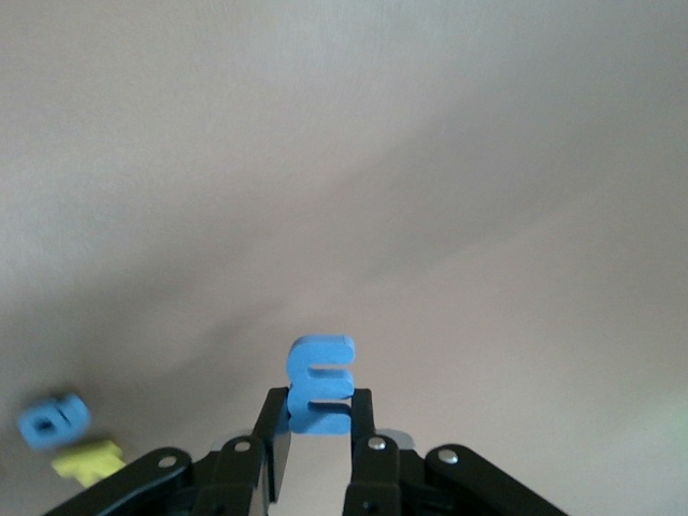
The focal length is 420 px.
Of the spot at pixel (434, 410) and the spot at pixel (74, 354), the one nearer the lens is the spot at pixel (74, 354).
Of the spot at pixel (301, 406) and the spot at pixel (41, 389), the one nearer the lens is the spot at pixel (301, 406).
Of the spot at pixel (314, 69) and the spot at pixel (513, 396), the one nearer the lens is the spot at pixel (314, 69).
